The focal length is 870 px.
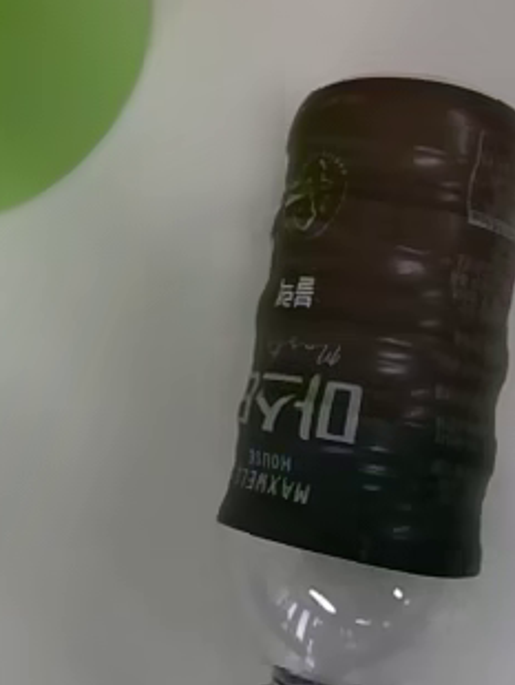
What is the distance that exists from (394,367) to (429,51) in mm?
128

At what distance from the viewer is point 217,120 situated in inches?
11.55

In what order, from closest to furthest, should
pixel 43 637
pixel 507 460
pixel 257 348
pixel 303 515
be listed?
pixel 303 515 < pixel 257 348 < pixel 507 460 < pixel 43 637

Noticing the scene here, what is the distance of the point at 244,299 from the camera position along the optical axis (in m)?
0.280

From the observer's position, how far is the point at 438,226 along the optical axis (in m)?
0.211

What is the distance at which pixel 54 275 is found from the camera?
29.8cm

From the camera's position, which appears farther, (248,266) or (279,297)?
(248,266)

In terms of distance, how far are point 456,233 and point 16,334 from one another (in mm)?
159

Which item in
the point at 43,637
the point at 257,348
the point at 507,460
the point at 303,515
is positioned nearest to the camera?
the point at 303,515

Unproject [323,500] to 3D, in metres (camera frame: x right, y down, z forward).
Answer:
(0.015, 0.036, 0.204)

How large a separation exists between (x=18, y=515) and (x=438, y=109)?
0.184m

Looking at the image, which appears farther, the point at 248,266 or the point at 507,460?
the point at 248,266

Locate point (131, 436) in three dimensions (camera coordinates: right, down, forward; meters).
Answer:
(-0.041, 0.030, 0.282)

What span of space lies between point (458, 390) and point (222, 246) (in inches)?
4.11

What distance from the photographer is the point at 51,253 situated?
30.0 cm

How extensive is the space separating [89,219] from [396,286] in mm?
131

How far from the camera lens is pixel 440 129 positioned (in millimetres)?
212

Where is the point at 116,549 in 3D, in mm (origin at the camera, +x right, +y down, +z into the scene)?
(-45, 64, 278)

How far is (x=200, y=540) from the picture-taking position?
27.2cm

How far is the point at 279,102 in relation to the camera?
28.9 cm

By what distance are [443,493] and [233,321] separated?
98 mm

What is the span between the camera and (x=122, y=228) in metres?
0.295

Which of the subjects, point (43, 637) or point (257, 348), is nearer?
point (257, 348)
